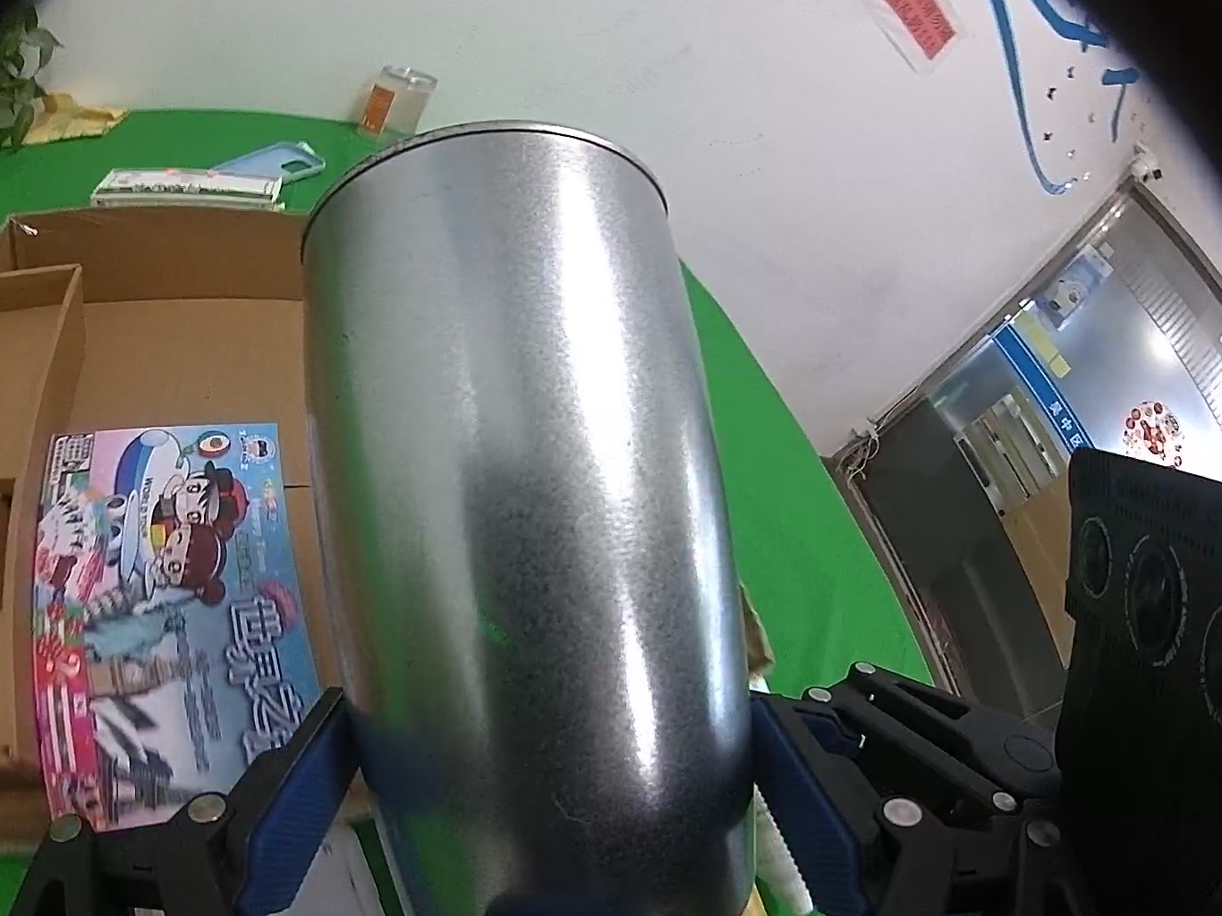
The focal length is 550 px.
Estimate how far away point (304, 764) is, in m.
0.08
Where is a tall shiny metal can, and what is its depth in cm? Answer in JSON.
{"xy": [531, 575], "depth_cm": 8.4}
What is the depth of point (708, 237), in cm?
106.5
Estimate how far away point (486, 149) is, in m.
0.09
